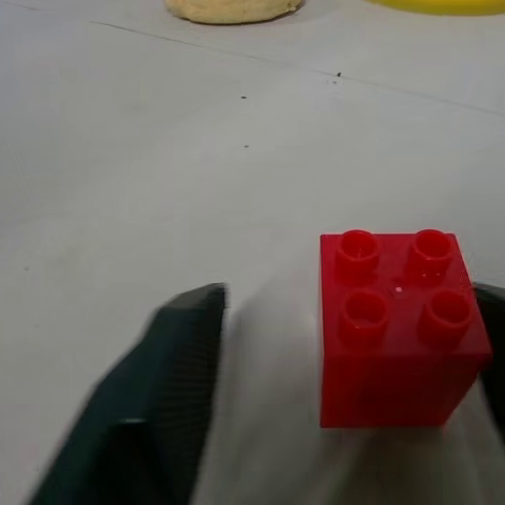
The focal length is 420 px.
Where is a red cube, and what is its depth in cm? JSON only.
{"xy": [404, 320], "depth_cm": 7.9}
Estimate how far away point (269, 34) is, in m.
0.278
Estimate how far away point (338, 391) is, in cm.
8.5
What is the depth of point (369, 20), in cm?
29.9
